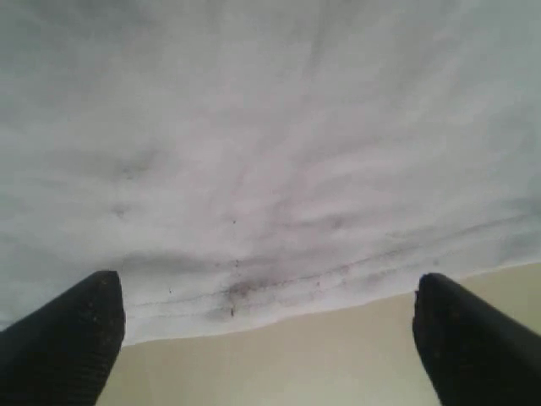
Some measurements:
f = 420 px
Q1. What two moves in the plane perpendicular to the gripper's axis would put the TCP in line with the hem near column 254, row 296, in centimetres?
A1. left 0.5 cm, then down 4.1 cm

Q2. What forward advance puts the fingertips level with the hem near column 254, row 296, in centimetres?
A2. ~5.9 cm

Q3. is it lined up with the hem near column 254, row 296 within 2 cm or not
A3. no

